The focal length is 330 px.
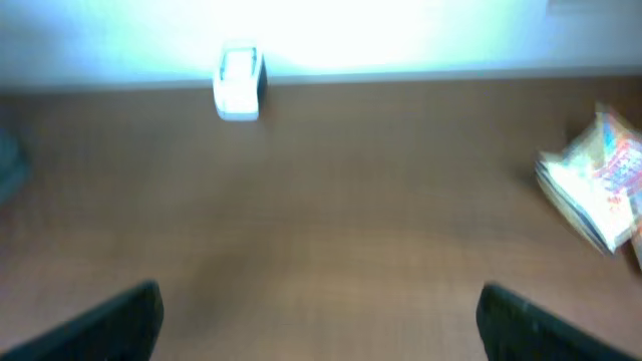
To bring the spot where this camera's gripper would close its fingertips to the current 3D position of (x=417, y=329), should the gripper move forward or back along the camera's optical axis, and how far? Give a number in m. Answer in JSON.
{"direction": "forward", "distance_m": 0.272}

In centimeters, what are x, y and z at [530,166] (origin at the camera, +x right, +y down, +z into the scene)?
(33.8, -2.0, 51.5)

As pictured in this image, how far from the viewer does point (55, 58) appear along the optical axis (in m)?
0.79

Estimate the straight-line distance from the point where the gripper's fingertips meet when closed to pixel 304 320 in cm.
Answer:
32.0

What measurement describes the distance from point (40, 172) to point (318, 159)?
1.735ft

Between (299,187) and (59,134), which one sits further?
(59,134)

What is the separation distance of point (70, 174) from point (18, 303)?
248mm

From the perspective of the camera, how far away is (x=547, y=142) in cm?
54.8

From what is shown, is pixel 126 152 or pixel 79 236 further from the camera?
pixel 126 152

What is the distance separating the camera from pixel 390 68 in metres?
0.72

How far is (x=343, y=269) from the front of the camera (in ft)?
1.39

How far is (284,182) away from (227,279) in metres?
0.18

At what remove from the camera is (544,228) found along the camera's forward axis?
0.44m

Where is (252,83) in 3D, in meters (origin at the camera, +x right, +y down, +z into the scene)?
(-0.128, -0.186, 0.633)

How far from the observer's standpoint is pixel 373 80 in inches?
28.43

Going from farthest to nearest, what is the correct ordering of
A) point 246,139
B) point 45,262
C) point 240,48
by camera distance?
1. point 240,48
2. point 246,139
3. point 45,262

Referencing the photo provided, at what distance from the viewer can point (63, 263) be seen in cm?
46.9

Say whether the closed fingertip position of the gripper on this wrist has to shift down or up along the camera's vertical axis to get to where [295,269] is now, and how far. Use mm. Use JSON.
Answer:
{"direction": "down", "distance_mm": 84}

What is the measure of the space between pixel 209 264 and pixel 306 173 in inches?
8.15

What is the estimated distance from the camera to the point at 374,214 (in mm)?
480

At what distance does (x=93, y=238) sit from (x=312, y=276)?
13.63 inches

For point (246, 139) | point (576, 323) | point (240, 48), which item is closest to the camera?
point (576, 323)

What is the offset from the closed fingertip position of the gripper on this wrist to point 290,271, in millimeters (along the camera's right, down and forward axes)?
(-36, 87, 335)

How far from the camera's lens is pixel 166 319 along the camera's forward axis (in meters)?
0.40

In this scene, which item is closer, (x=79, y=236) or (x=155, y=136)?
(x=79, y=236)

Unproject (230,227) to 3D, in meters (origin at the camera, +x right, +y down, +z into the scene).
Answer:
(-0.131, 0.072, 0.487)

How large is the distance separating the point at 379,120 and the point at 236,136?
0.915 feet
